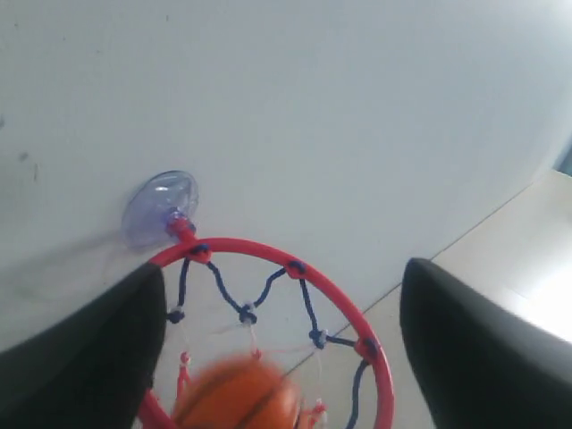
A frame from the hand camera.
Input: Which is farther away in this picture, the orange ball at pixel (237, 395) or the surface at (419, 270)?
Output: The orange ball at pixel (237, 395) is the more distant one.
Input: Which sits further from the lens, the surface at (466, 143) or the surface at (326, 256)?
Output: The surface at (466, 143) sits farther back.
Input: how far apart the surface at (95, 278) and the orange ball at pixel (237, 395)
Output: ~79 mm
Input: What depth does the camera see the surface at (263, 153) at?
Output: Approximately 233 mm.
